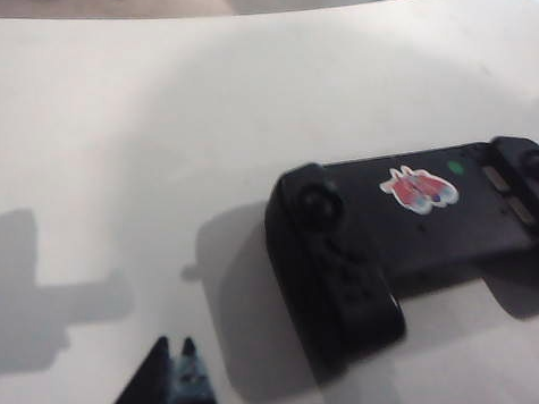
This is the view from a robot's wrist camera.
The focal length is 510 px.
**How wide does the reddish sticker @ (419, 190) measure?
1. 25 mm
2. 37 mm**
2

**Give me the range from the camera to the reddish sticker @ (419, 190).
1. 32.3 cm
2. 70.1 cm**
1

